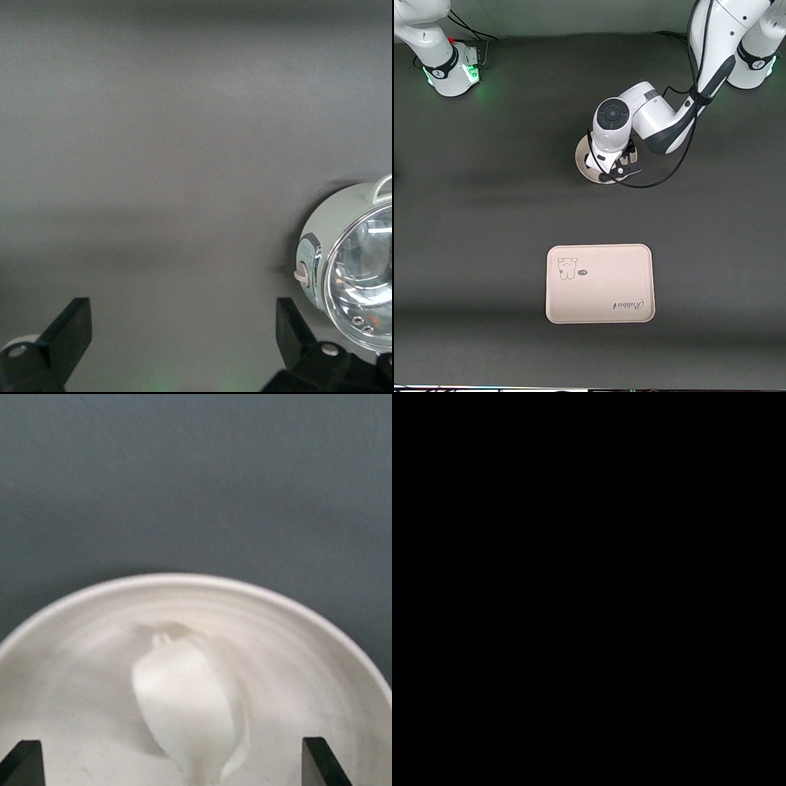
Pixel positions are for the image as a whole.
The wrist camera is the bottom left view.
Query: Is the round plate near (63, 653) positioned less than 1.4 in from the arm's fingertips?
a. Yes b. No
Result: b
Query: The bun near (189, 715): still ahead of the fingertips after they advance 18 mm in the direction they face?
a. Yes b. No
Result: a
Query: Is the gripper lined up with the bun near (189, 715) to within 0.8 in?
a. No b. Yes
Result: b
